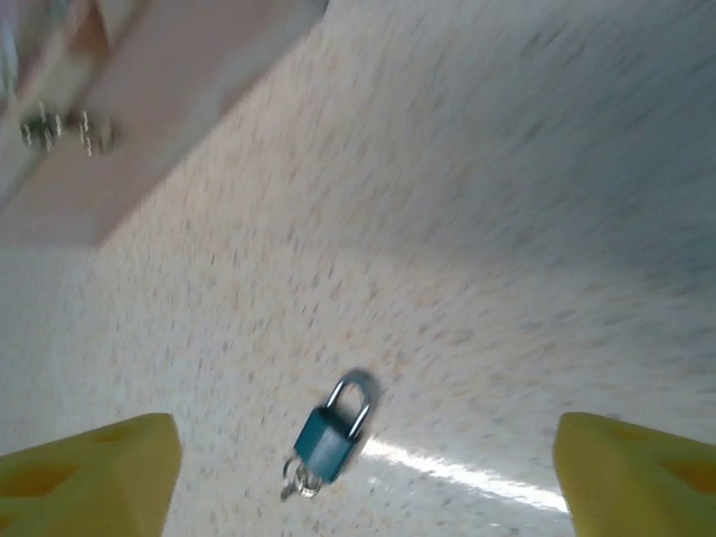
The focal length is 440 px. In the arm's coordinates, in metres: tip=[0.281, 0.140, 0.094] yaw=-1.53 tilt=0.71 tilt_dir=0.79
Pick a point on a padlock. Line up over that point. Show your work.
Padlock: pixel (327, 441)
Where the gripper would land: (478, 371)
Gap right in the image: about -0.064 m
Gap up in the image: about -0.034 m
Image right, in the arm's axes = (cos(yaw), sin(yaw)) = (cos(-1.53), sin(-1.53)) = (0.041, -0.999)
Image up, in the arm's axes = (-sin(yaw), cos(yaw)) = (0.999, 0.041)
Move = gap right * image right + gap up * image up = -0.064 * (0.041, -0.999) + (-0.034) * (0.999, 0.041) = (-0.037, 0.063) m
Target = tip + move = (0.281, 0.140) + (-0.037, 0.063) = (0.244, 0.203) m
Distance to move = sqrt((-0.037)^2 + 0.063^2) = 0.073 m
Lined up to begin with (within 0.02 m)? 0.073 >= 0.02, so no
